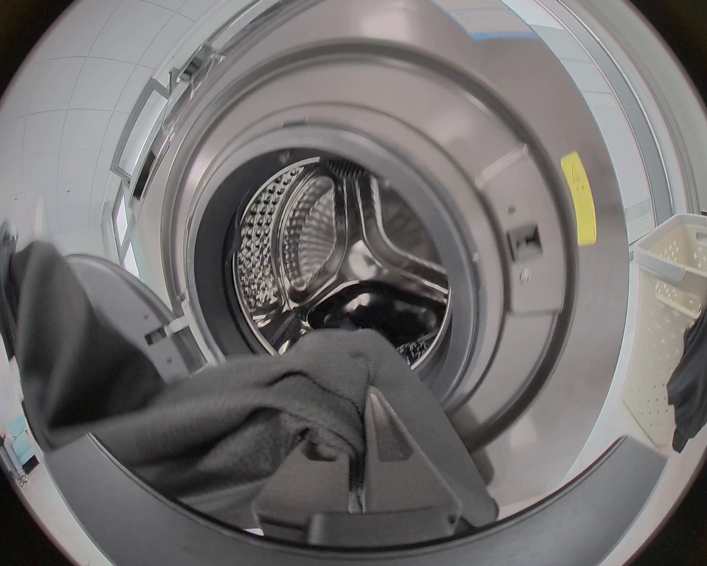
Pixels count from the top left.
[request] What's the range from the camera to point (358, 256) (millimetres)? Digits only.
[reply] 420
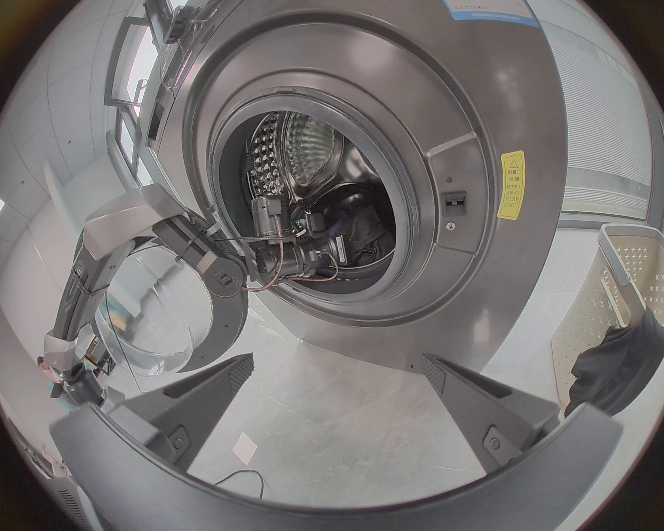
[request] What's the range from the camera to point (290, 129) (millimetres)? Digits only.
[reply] 409
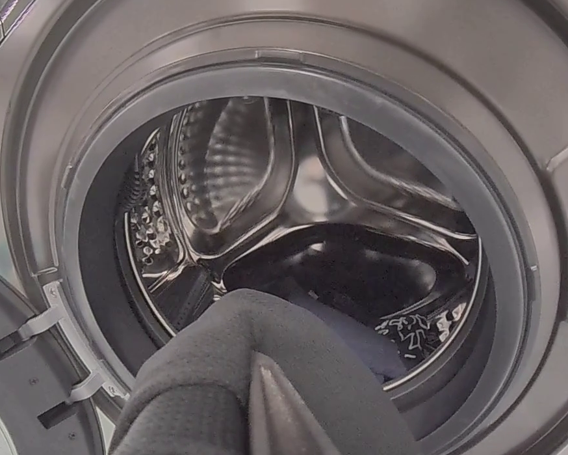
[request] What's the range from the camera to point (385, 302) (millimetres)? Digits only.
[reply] 514
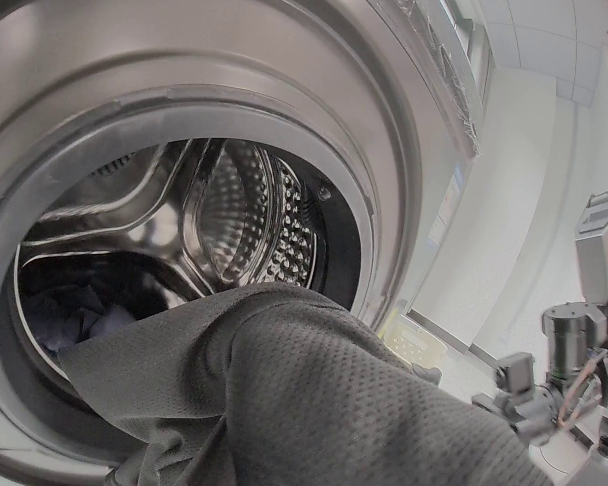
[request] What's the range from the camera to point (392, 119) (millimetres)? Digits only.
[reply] 178
